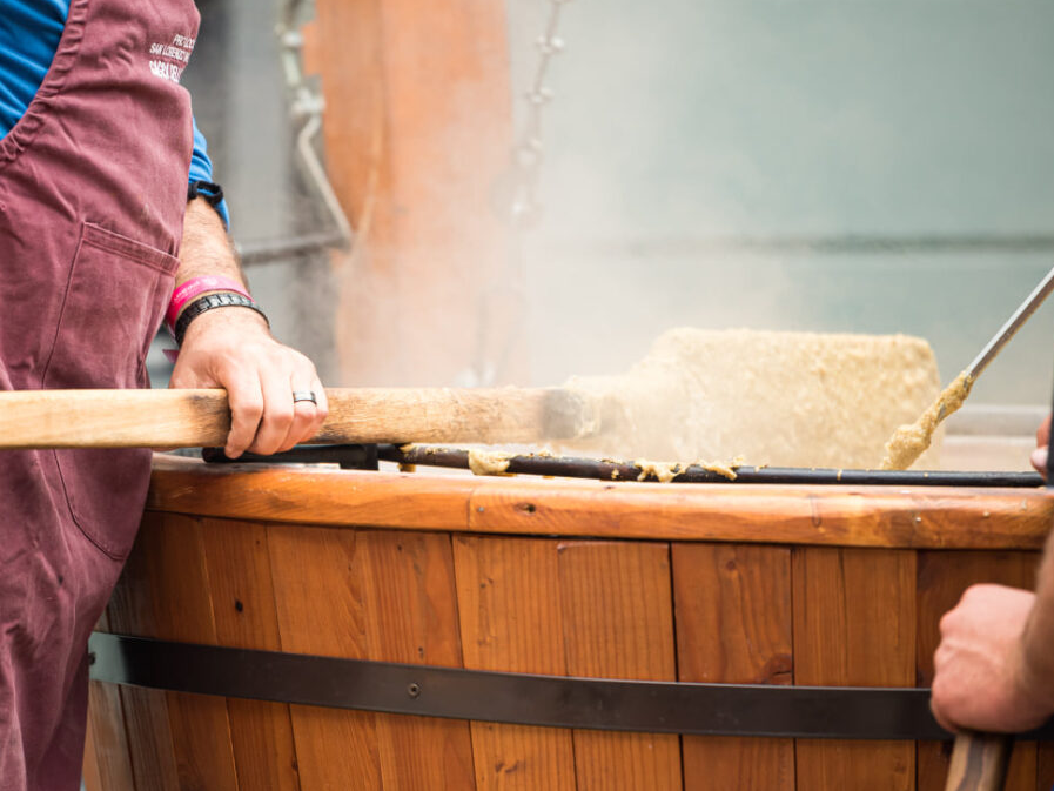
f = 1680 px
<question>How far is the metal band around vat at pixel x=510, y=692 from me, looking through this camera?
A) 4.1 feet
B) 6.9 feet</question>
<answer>A</answer>
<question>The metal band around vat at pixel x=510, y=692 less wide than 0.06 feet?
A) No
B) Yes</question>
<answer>A</answer>
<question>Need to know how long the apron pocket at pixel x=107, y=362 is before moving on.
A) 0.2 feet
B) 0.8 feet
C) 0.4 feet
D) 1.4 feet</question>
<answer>B</answer>
